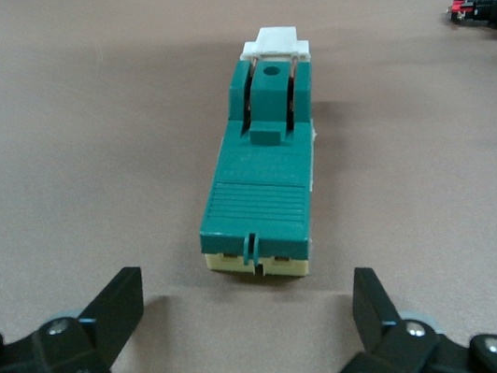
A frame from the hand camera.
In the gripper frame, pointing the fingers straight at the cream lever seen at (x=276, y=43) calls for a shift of 1.4 centimetres to the right and 12.1 centimetres up.
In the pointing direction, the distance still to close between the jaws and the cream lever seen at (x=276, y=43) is 5.4 centimetres.
